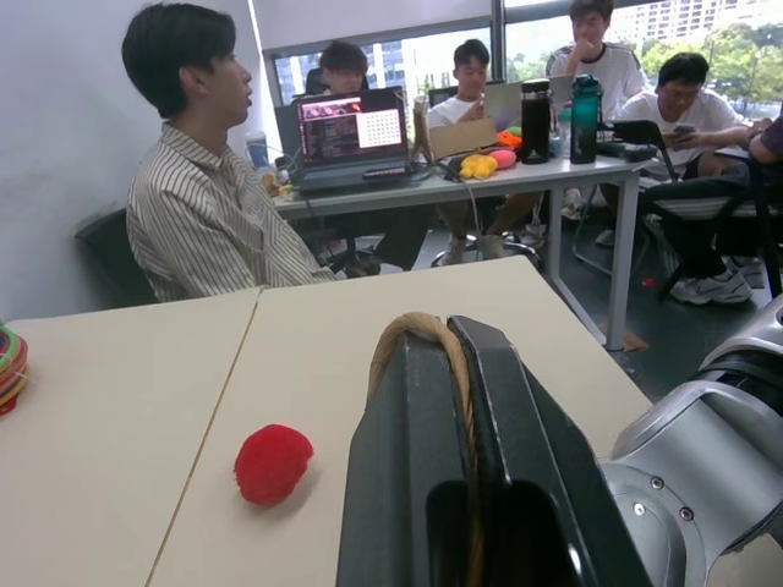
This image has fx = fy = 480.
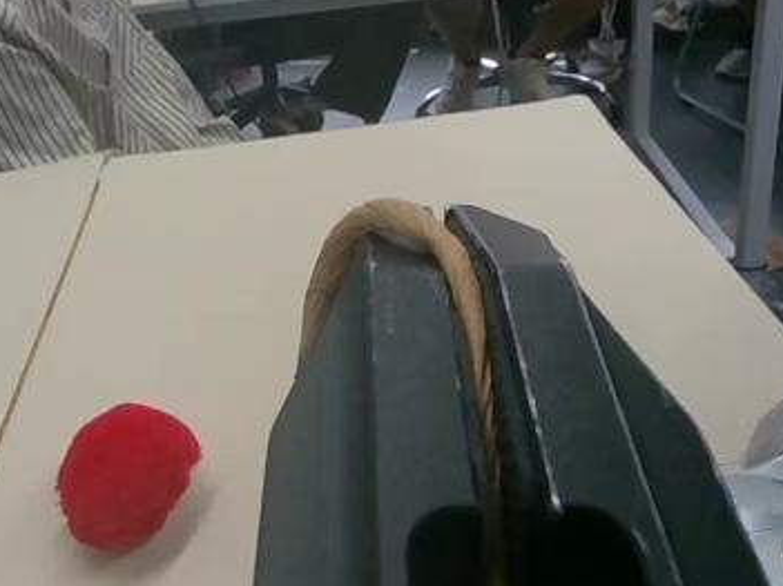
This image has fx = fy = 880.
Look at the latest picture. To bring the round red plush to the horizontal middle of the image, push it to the right.
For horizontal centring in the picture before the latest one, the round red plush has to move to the right.
